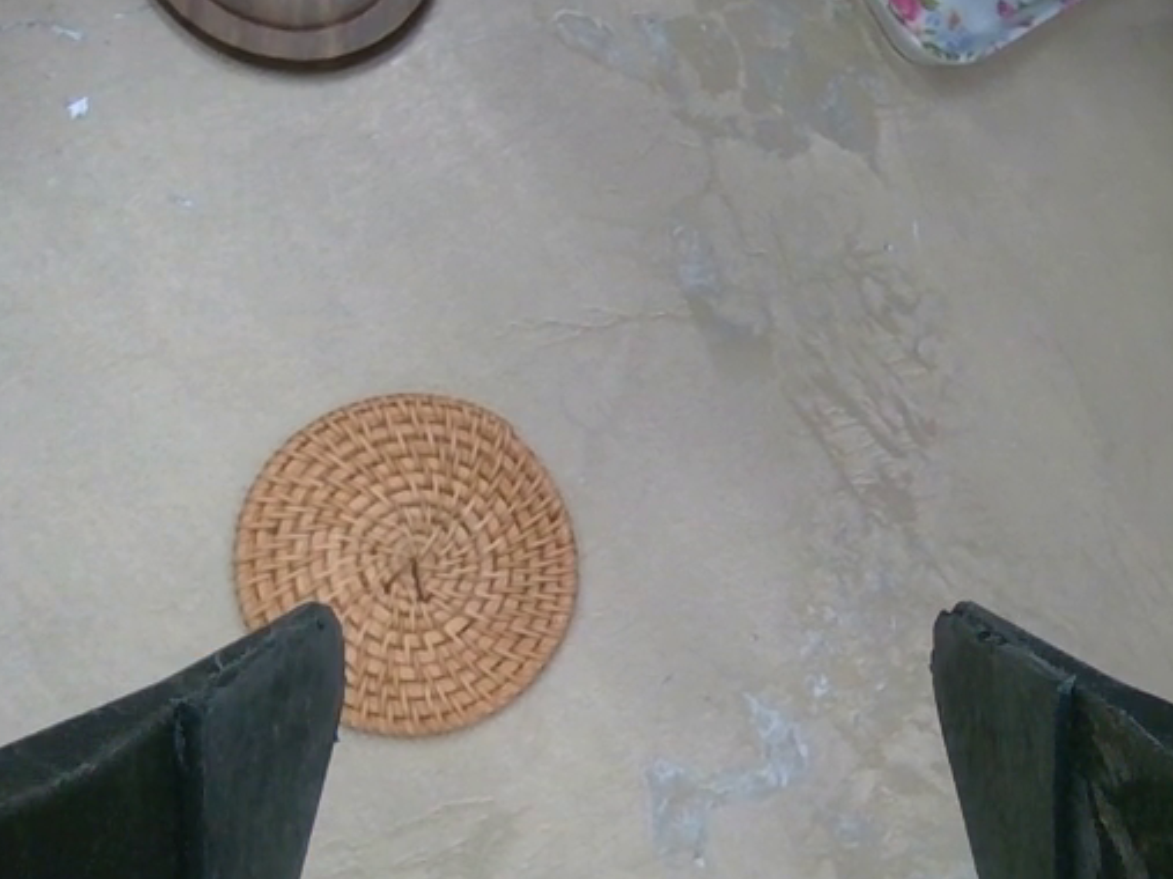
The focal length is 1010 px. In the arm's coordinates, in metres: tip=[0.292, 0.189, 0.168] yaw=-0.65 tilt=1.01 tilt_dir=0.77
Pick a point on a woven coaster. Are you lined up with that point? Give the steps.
Woven coaster: pixel (401, 526)
Going straight down, the gripper lands at: (519, 621)
Gap right in the image ≈ -0.035 m
Gap up in the image ≈ 0.028 m
Image right, in the arm's axes = (cos(yaw), sin(yaw)) = (cos(-0.65), sin(-0.65)) = (0.796, -0.605)
Image up, in the arm's axes = (-sin(yaw), cos(yaw)) = (0.605, 0.796)
Move = gap right × image right + gap up × image up = -0.035 × (0.796, -0.605) + 0.028 × (0.605, 0.796) = (-0.011, 0.043) m
New position = tip + move = (0.292, 0.189) + (-0.011, 0.043) = (0.281, 0.232) m
Length of the move = √((-0.011)² + 0.043²) = 0.044 m
Lined up (within 0.02 m)? 0.044 ≥ 0.02, so no
